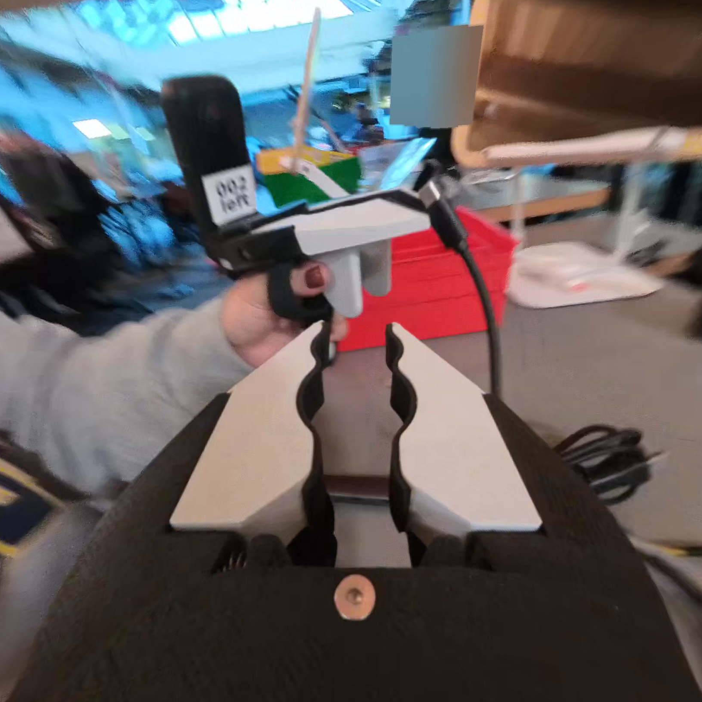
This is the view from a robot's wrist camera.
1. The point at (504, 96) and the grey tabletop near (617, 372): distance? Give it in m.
0.391
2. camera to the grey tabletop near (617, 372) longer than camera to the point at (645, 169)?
no
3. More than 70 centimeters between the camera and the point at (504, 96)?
no
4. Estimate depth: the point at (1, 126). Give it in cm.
449.3
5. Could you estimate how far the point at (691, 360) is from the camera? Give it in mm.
303
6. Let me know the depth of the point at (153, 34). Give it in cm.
487.0
